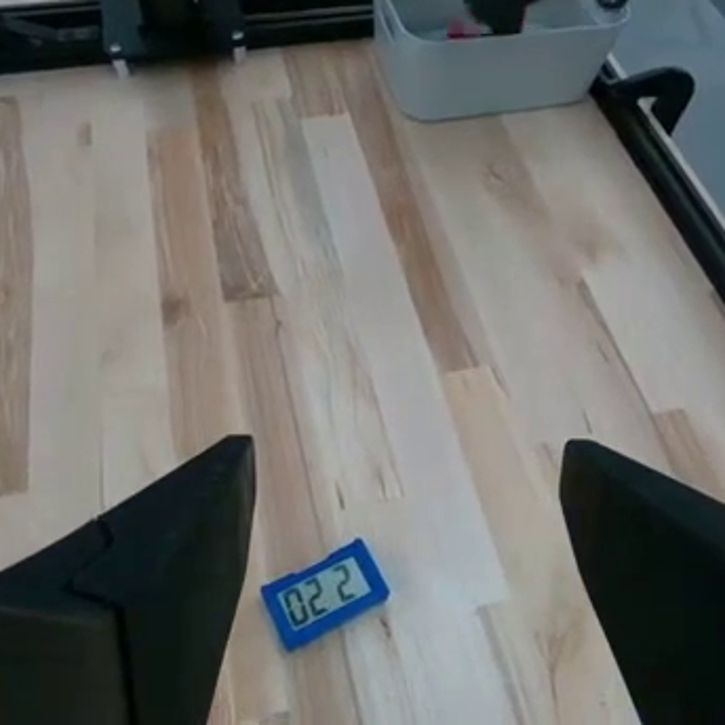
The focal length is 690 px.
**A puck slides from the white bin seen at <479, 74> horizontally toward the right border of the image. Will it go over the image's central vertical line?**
No

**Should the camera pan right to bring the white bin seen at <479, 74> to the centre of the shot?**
Yes

